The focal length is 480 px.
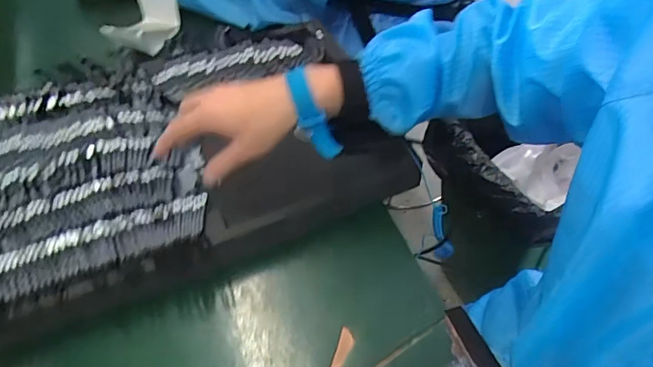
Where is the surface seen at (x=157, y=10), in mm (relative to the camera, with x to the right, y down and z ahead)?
(-245, -258, 759)

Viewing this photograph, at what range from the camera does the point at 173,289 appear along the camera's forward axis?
465 millimetres

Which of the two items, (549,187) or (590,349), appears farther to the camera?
(549,187)

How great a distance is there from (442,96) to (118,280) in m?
0.33

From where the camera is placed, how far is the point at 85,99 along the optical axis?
575 mm

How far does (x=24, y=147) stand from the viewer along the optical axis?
53.5 cm

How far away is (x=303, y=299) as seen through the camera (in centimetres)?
46.1

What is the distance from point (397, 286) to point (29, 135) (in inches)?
16.04

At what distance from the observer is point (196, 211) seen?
0.47 meters

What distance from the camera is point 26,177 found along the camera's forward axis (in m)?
0.51

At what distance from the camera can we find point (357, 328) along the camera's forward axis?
17.16 inches

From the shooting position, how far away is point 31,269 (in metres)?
0.44

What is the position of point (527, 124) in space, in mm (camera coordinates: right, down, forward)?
(183, -53, 412)

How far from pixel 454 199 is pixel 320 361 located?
1.395 feet

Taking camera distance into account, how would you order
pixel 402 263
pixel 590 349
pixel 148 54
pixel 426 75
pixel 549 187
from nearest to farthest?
pixel 590 349
pixel 426 75
pixel 402 263
pixel 148 54
pixel 549 187

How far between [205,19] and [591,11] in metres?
0.56

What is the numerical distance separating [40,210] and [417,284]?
1.154ft

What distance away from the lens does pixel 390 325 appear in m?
0.44

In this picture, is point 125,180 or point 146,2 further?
point 146,2

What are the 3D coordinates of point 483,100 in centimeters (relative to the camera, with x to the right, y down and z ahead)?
(15.4, -8.1, 44.7)

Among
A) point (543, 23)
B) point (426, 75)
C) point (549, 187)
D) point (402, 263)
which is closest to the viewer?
point (543, 23)

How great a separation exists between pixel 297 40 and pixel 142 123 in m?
0.23

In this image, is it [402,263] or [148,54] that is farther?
[148,54]
